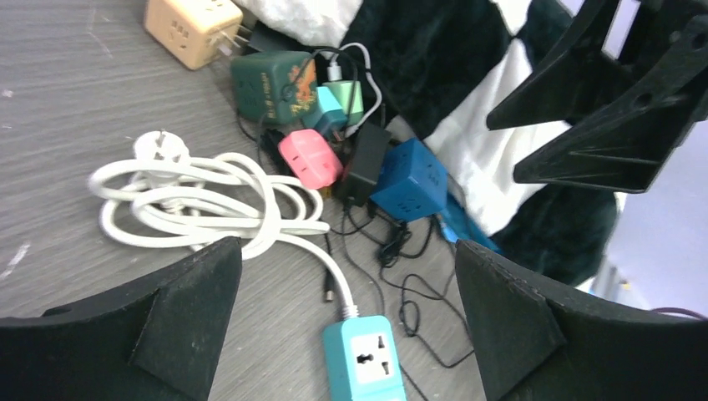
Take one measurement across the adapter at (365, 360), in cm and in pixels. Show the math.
Real size ≈ 5.6 cm
Opposite edges: (327, 366), (396, 356)
Apparent size = sqrt((396 - 327)^2 + (366 - 356)^2) = 70 px
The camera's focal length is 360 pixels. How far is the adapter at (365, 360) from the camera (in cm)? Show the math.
Depth = focal length * real size / apparent size = 360 * 5.6 / 70 = 28.8 cm
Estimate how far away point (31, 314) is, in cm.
20.7
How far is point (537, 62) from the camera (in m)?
0.370
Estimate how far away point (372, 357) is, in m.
0.280
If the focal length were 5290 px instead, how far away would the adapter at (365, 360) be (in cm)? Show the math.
Depth = focal length * real size / apparent size = 5290 * 5.6 / 70 = 423.2 cm
